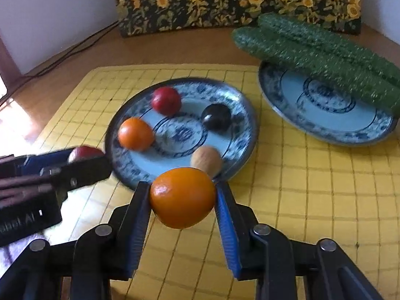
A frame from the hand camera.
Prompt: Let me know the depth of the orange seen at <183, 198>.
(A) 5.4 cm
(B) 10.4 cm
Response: (B) 10.4 cm

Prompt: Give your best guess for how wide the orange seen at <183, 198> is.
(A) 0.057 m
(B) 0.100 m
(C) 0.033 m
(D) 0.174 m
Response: (C) 0.033 m

